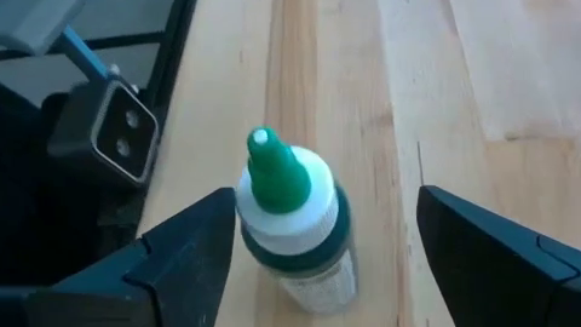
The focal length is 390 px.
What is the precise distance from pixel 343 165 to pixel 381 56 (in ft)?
0.266

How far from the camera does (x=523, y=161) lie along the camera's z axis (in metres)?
0.193

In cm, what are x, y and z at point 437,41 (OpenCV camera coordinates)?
(9.3, -7.7, 24.1)

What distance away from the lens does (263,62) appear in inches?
10.26

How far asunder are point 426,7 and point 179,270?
25.3 centimetres

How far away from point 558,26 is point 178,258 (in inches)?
10.34

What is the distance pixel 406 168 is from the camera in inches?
8.02

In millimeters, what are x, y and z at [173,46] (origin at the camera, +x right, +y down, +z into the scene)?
(-85, -85, 282)

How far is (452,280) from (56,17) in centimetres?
48.6

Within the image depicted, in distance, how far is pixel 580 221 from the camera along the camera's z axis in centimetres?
17.5

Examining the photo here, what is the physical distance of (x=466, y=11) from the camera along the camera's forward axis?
24.8cm

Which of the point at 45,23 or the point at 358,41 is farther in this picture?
the point at 45,23

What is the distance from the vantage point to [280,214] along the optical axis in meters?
0.100

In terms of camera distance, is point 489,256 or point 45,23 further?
point 45,23

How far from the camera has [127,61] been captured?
1430 mm

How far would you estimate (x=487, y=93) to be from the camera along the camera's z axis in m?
0.216

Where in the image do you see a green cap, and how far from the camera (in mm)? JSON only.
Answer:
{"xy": [280, 179], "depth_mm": 93}

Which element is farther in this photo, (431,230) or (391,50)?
(391,50)
